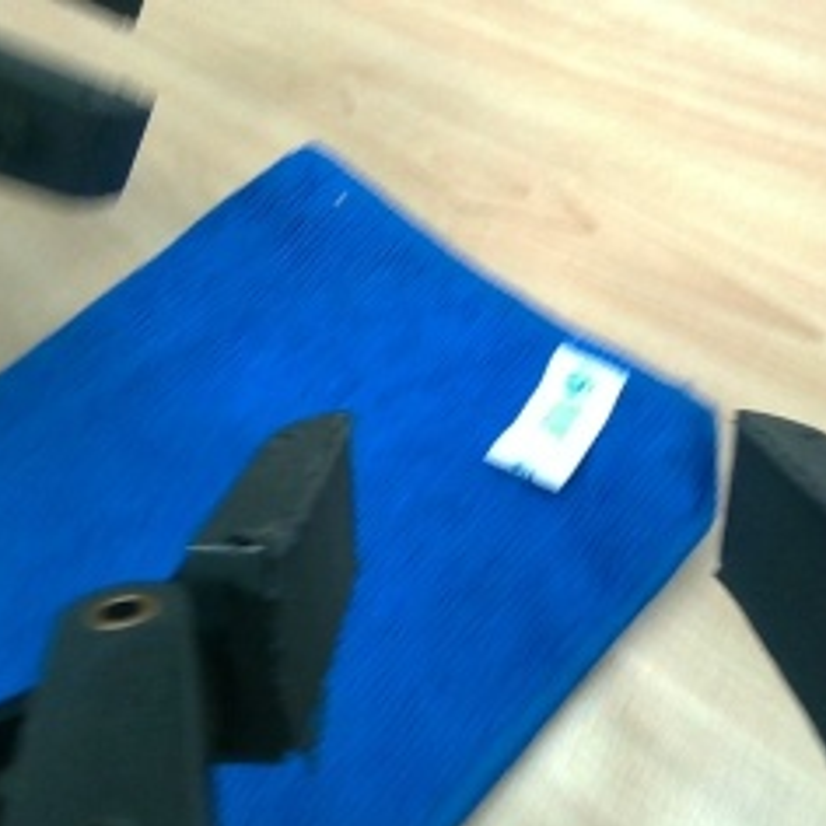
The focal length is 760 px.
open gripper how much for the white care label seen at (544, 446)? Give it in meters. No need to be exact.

Something like 0.02 meters.

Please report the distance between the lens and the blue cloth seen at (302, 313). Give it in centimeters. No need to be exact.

I'd say 21 centimeters.

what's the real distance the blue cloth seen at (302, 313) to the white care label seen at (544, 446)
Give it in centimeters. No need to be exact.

It's about 8 centimeters.

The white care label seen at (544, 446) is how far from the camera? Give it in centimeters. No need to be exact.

That's 18 centimeters.

